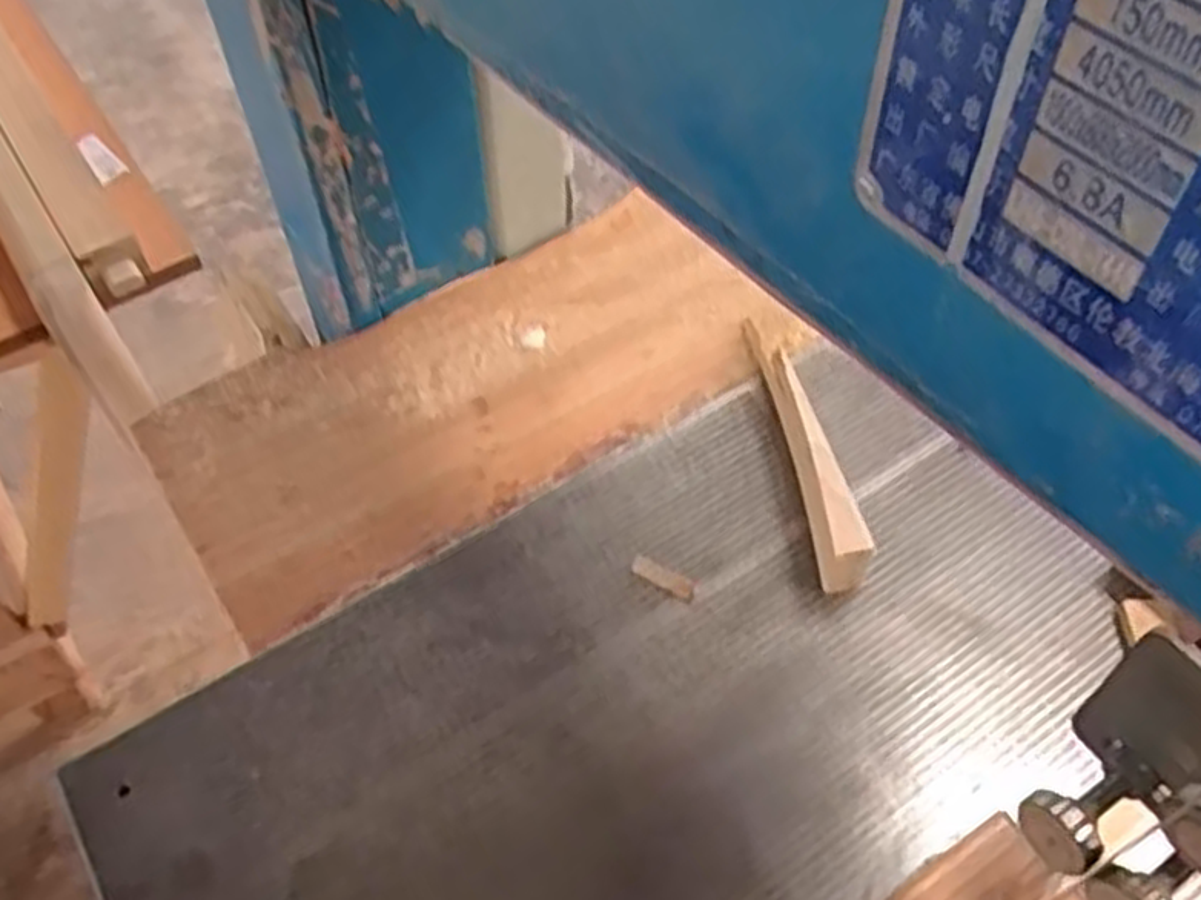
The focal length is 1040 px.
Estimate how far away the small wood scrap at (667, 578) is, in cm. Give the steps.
Edge pixels: (631, 563), (695, 594)
Actual span ≈ 4.0 cm
Span in pixels = √((695 - 631)² + (594 - 563)²) = 71 px
Depth = focal length × actual span / span in pixels = 1040 × 4.0 / 71 = 58.6 cm
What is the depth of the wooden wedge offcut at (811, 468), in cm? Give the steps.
Edge pixels: (753, 322), (839, 594)
Actual span ≈ 17.2 cm
Span in pixels = √((839 - 753)² + (594 - 322)²) = 285 px
Depth = focal length × actual span / span in pixels = 1040 × 17.2 / 285 = 62.8 cm
